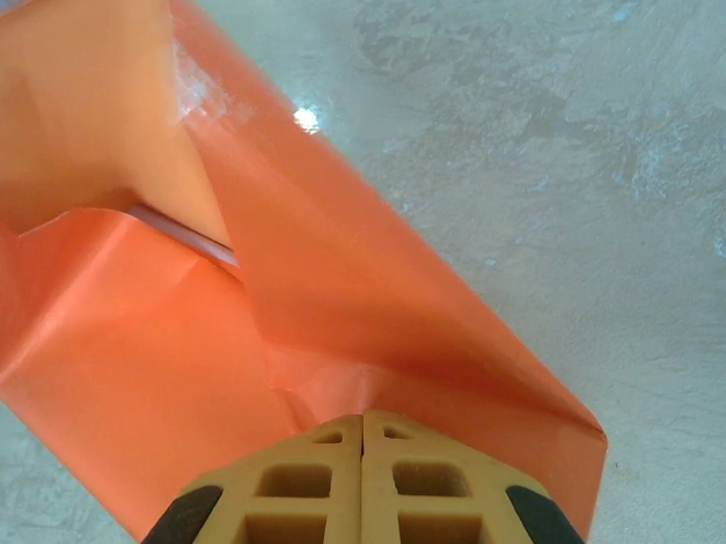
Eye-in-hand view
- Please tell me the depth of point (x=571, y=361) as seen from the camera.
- 8.6 in
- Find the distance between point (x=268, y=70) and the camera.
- 14.0 in
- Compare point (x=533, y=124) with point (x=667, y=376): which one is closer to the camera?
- point (x=667, y=376)
